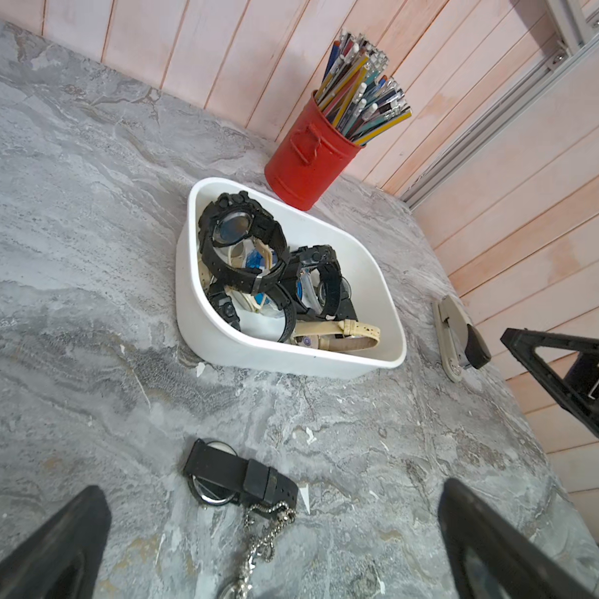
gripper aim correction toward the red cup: Right by 5.1 cm / up by 5.6 cm.
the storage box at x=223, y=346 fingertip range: 15.7 cm.
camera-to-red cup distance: 42.4 cm.
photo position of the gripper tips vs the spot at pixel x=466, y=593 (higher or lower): Higher.
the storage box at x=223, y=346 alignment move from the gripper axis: Left by 3.6 cm / down by 4.7 cm.
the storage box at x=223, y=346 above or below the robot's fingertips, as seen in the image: Above.
